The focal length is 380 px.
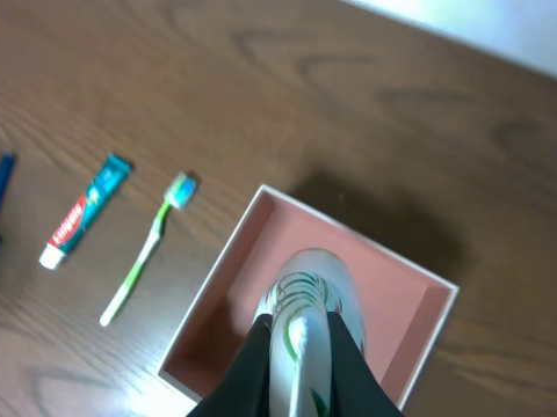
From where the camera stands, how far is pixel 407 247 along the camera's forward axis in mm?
401

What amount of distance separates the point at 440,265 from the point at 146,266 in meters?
0.325

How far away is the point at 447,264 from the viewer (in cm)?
39.2

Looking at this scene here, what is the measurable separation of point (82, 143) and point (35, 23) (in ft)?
0.632

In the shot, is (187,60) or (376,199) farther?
(187,60)

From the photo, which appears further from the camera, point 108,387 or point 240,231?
point 108,387

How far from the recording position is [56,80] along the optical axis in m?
0.495

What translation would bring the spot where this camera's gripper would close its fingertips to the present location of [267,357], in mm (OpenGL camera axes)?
(-6, 5, 21)

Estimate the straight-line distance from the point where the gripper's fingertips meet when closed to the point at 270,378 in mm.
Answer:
26

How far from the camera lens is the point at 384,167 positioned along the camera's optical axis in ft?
1.373

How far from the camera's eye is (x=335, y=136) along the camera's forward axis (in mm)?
432

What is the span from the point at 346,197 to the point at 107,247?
0.925 ft

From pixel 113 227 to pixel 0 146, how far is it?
192mm

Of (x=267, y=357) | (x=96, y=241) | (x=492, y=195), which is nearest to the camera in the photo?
(x=267, y=357)

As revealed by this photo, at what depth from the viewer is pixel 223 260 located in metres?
0.336

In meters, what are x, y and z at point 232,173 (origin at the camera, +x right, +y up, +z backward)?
(-0.053, 0.041, -0.441)

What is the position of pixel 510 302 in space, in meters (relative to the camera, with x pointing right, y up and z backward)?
(0.240, -0.098, -0.377)

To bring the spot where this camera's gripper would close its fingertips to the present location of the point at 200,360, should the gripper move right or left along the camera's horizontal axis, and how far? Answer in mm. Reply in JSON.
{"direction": "left", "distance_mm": 86}

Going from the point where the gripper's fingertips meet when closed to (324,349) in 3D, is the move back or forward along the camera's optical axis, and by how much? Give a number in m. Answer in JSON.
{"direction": "back", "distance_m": 0.023}

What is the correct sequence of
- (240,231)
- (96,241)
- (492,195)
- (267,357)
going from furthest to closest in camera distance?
(96,241)
(492,195)
(240,231)
(267,357)

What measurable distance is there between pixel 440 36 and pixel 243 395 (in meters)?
0.485

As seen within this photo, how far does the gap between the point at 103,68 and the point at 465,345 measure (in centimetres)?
53.7

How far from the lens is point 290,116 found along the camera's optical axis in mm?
444

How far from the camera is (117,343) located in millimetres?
425

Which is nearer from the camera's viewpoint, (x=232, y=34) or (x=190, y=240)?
(x=190, y=240)

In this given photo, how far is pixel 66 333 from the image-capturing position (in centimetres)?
43.5

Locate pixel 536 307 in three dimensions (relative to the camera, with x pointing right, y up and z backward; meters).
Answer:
(0.266, -0.102, -0.373)
